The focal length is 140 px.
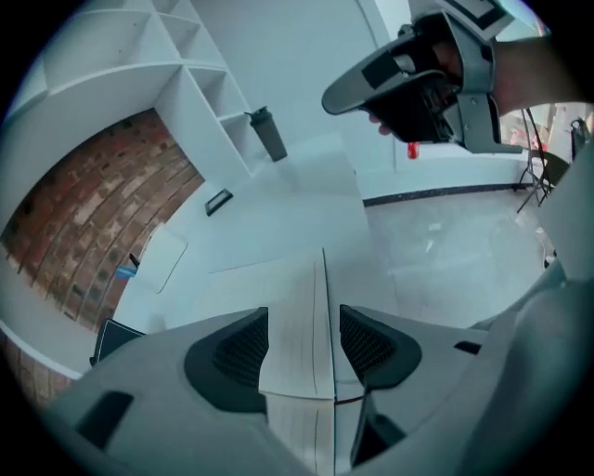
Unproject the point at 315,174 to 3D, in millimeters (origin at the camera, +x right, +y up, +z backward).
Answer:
(34, 164, -340)

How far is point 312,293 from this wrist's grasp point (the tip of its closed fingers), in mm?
44

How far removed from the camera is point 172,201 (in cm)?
44.7

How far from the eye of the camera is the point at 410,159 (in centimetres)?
81.4

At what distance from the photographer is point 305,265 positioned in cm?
18.0

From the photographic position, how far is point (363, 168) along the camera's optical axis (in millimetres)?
937

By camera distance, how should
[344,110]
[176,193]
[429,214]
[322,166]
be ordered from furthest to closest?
1. [429,214]
2. [176,193]
3. [322,166]
4. [344,110]

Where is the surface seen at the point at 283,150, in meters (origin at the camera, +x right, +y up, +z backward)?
(-0.074, 0.362, -0.519)

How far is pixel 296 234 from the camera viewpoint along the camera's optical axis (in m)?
0.222

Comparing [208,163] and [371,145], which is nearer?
[208,163]

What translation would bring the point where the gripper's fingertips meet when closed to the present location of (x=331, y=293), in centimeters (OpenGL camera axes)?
(2.5, -0.6, -3.5)

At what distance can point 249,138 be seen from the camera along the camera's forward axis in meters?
0.611

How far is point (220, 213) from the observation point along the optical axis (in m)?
0.399

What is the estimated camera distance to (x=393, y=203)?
3.760 feet

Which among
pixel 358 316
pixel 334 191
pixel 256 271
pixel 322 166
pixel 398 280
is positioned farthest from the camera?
pixel 398 280

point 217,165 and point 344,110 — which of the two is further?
point 217,165

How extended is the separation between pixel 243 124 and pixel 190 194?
1.395 feet

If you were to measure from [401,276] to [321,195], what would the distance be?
86.9 centimetres

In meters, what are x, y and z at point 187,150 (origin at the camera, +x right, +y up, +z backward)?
(-0.456, 0.355, -0.418)

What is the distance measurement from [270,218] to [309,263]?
14.2cm

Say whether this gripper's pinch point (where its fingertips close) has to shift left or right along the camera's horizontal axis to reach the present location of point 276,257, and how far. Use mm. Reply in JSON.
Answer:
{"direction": "left", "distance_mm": 46}

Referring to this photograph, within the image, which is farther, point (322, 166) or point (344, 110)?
point (322, 166)

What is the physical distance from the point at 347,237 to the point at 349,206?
6.5 cm

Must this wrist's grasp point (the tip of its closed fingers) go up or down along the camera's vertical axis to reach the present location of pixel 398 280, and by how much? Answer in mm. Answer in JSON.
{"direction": "down", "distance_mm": 217}

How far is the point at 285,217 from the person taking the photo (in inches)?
10.35

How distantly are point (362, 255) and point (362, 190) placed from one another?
1.105m

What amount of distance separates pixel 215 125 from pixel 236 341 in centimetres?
58.2
